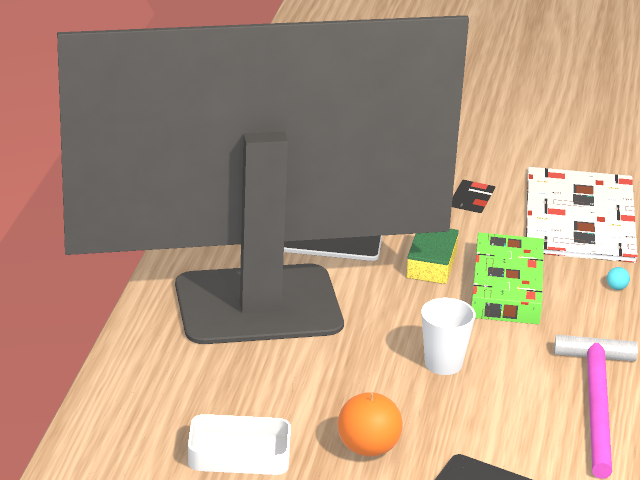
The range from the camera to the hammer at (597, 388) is 248 centimetres.
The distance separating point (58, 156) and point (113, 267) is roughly 51 centimetres.
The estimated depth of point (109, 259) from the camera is 420 centimetres.
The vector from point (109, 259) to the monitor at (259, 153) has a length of 176 centimetres.
